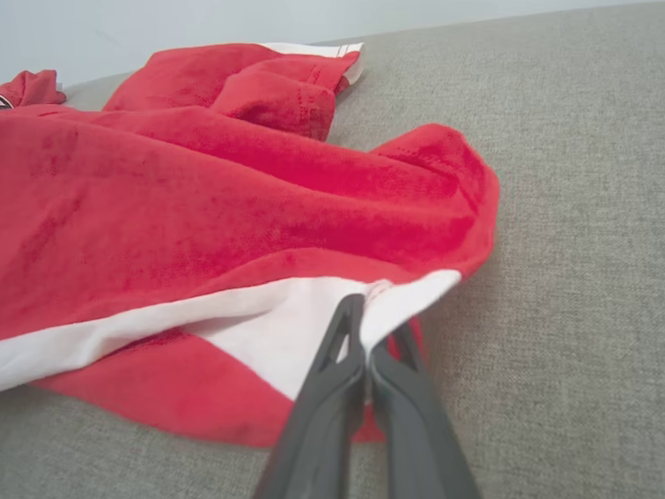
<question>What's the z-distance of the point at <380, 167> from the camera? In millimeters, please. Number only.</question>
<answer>166</answer>
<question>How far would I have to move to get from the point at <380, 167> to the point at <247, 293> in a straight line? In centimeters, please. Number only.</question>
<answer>6.8</answer>
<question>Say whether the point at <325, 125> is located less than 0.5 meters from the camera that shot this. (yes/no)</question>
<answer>yes</answer>
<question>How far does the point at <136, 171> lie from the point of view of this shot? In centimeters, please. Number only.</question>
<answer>17.5</answer>
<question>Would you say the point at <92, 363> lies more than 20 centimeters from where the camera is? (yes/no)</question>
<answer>no</answer>
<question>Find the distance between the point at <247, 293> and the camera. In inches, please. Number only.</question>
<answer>5.9</answer>
